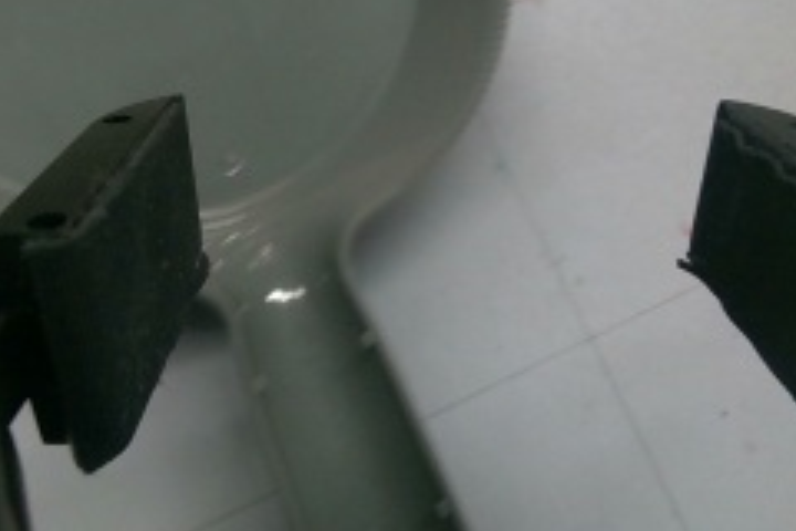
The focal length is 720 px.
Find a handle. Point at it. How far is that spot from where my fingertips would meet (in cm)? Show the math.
Where the fingertips would meet: pixel (436, 181), depth ≈ 10.8 cm
Handle: pixel (363, 486), depth ≈ 16.2 cm
Forward = object depth - fingertip depth = 16.2 - 10.8 = 5.4 cm
Right of the fingertips ≈ -1.4 cm
Down from the fingertips ≈ 6.6 cm
Straight-line distance = √(forward² + right² + down²) = √(5.4² + (-1.4)² + 6.6²) = 8.6 cm
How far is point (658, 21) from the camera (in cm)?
20.8
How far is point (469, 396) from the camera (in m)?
0.172
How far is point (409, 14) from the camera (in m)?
0.199
